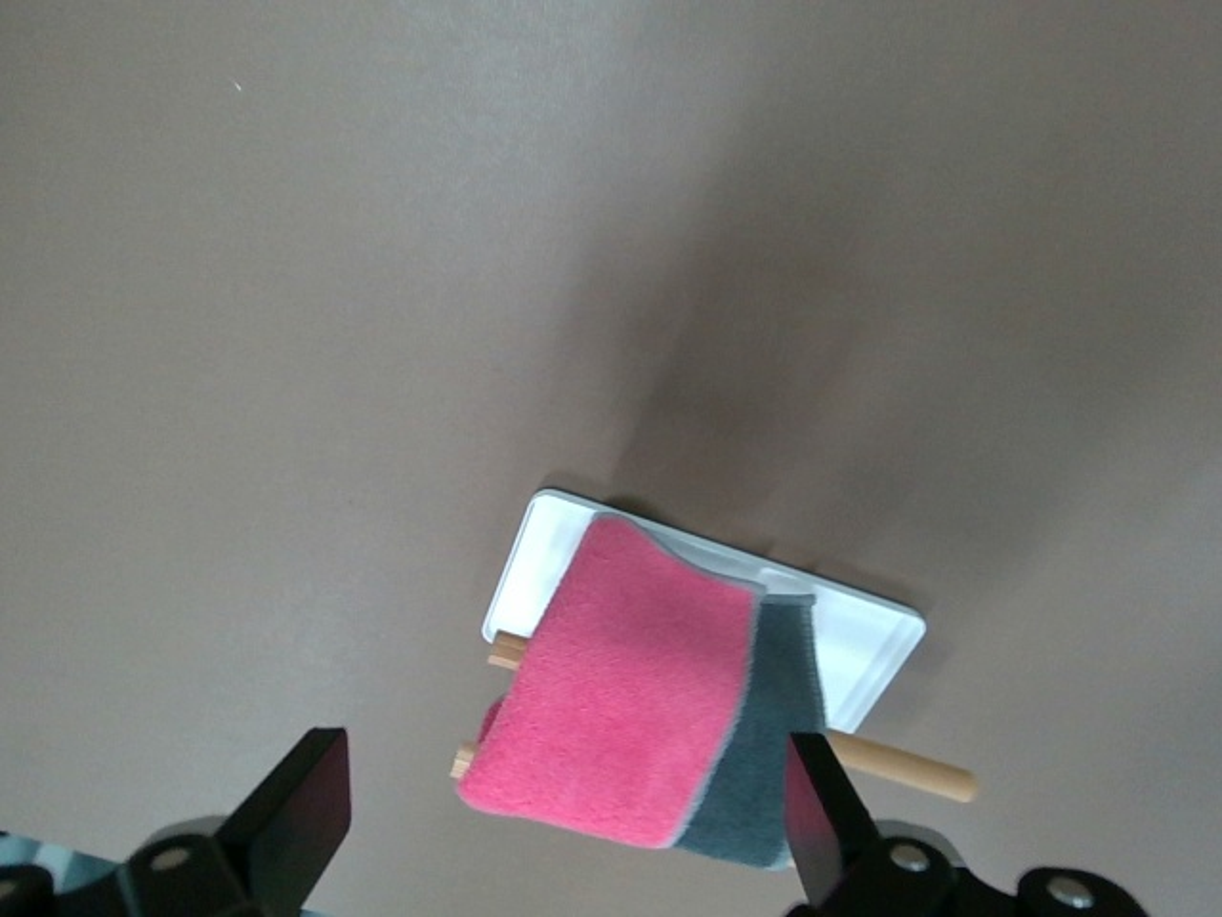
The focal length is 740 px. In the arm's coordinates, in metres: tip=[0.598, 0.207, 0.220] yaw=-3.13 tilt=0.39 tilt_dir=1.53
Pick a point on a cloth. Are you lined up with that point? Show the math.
Cloth: at (631, 717)
Where the gripper would land: (602, 376)
Error right in the picture ≈ 0.013 m
Error up in the picture ≈ -0.108 m
Picture right, in the arm's axes = (cos(yaw), sin(yaw)) = (cos(-3.13), sin(-3.13)) = (-1.000, -0.012)
Picture up, in the arm's axes = (-sin(yaw), cos(yaw)) = (0.012, -1.000)
Move = error right × picture right + error up × picture up = 0.013 × (-1.000, -0.012) + (-0.108) × (0.012, -1.000) = (-0.014, 0.108) m
Target = tip + move = (0.598, 0.207) + (-0.014, 0.108) = (0.584, 0.315) m
Length of the move = √((-0.014)² + 0.108²) = 0.109 m
Lined up (within 0.02 m)? 0.109 ≥ 0.02, so no
